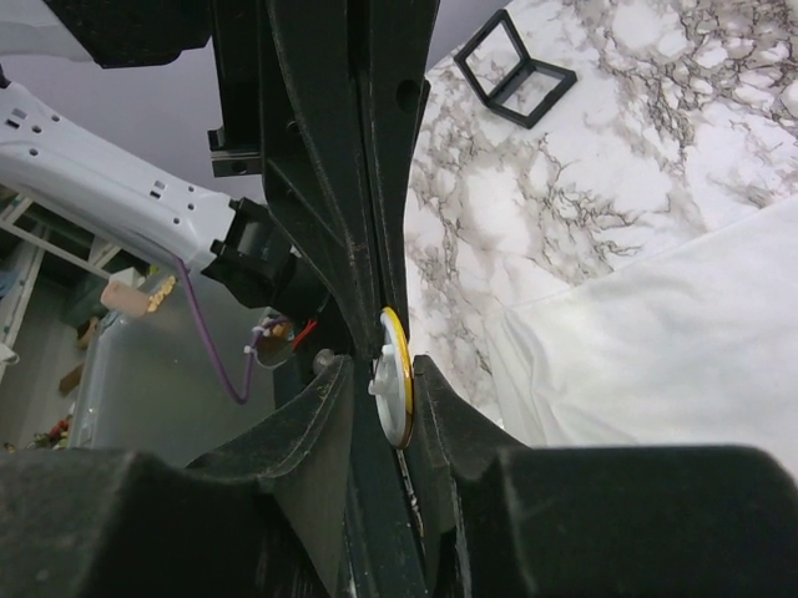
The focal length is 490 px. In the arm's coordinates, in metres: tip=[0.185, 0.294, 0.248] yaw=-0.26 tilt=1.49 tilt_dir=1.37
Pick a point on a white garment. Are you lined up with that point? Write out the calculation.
White garment: at (671, 349)
Spot straight below the gripper: (382, 366)
Error right in the picture ≈ 0.073 m
Error up in the picture ≈ 0.089 m
Picture right, in the arm's axes = (cos(yaw), sin(yaw)) = (cos(-0.26), sin(-0.26)) = (0.966, -0.257)
Picture up, in the arm's axes = (-sin(yaw), cos(yaw)) = (0.257, 0.966)
Move = error right × picture right + error up × picture up = 0.073 × (0.966, -0.257) + 0.089 × (0.257, 0.966) = (0.093, 0.067) m
Goal = tip + move = (0.185, 0.294) + (0.093, 0.067) = (0.278, 0.361) m
Distance to move = √(0.093² + 0.067²) = 0.115 m
Lined up (within 0.02 m)? 0.115 ≥ 0.02, so no
